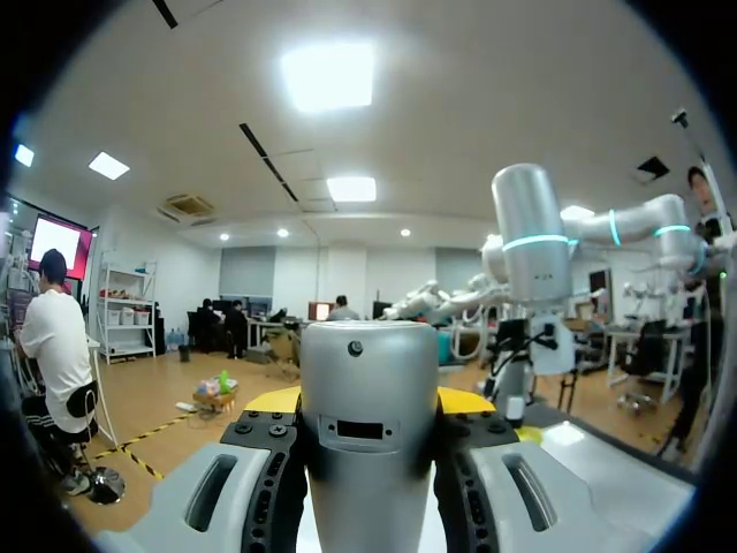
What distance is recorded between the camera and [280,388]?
278.0 centimetres

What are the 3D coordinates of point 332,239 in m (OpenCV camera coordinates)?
(-0.857, -0.932, 4.835)

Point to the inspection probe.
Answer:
[369, 362]

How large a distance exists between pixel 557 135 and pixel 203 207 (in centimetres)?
483.2

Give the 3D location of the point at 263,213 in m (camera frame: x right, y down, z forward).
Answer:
(-1.866, -1.196, 3.667)

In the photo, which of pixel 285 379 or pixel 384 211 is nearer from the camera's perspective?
pixel 285 379

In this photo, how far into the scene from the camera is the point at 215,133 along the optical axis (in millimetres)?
1608

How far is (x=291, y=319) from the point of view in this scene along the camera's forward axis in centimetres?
463.4

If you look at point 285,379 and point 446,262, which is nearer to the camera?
point 285,379

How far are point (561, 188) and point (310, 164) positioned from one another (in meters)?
3.20

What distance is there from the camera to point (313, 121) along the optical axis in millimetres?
1744

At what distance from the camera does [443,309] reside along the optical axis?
1.45m

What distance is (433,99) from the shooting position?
58.24 inches

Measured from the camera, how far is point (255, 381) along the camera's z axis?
287.8cm

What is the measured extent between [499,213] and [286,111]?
2065mm

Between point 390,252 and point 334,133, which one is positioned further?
point 390,252

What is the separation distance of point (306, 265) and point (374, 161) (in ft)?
9.95

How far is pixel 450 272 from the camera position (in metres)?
4.88
